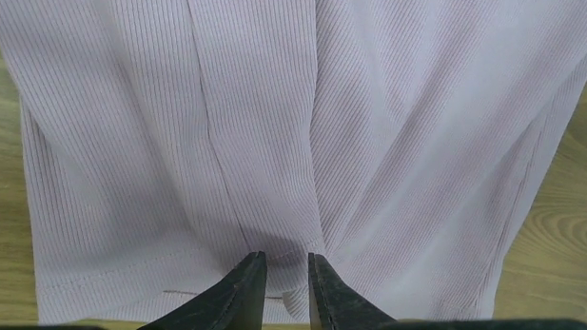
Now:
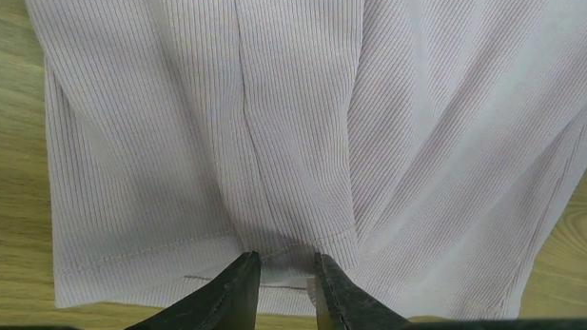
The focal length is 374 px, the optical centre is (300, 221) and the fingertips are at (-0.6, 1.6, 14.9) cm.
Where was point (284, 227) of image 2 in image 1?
[254, 241]
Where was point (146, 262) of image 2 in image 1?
[125, 280]
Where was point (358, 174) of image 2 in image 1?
[323, 188]
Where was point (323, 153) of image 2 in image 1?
[288, 171]
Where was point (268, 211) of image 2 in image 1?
[238, 227]
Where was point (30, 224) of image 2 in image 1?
[13, 249]
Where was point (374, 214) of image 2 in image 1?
[341, 225]
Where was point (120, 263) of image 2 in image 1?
[100, 282]
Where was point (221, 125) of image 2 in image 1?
[189, 148]
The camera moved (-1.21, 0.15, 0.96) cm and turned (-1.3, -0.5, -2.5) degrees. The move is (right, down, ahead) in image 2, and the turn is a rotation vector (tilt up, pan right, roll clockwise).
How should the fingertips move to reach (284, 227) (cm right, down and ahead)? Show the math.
Same point in image 1: (254, 241)
Lens distortion: small
With the camera's turn undone = (254, 241) rotated by (1.3, 0.5, 2.5) degrees = (257, 231)
Disparity in x = 257 − 284 = -27 px
Pixels from centre = 257 − 300 = -43 px
Depth = (focal length × move right − pixels from centre × move ahead) / disparity = (374 × (-1.21) − (-43) × 0.96) / (-27) = (-452.54 − (-41.28)) / (-27) = -411.26 / (-27) = 15.2 cm
Right of the camera = (x − centre x) × depth / focal length = (284 − 300) × 15.2 / 374 = -0.7 cm
Down from the camera = (y − centre y) × depth / focal length = (227 − 221) × 15.2 / 374 = 0.2 cm
Offset = (right, down, depth) − fingertips = (-0.7, 0.2, 15.2) − (-0.6, 1.6, 14.9) = (-0.1, -1.4, 0.3) cm
Is that point where the fingertips would close? maybe
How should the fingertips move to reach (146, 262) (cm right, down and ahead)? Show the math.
Same point in image 1: (125, 280)
Lens distortion: small
With the camera's turn undone = (125, 280) rotated by (1.3, 0.5, 2.5) degrees = (127, 264)
Disparity in x = 127 − 146 = -19 px
Pixels from centre = 127 − 300 = -173 px
Depth = (focal length × move right − pixels from centre × move ahead) / disparity = (374 × (-1.21) − (-173) × 0.96) / (-19) = (-452.54 − (-166.08)) / (-19) = -286.46 / (-19) = 15.1 cm
Right of the camera = (x − centre x) × depth / focal length = (146 − 300) × 15.1 / 374 = -6.2 cm
Down from the camera = (y − centre y) × depth / focal length = (262 − 221) × 15.1 / 374 = 1.7 cm
Offset = (right, down, depth) − fingertips = (-6.2, 1.7, 15.1) − (-0.6, 1.6, 14.9) = (-5.6, 0.1, 0.2) cm
Is that point where the fingertips would close? no
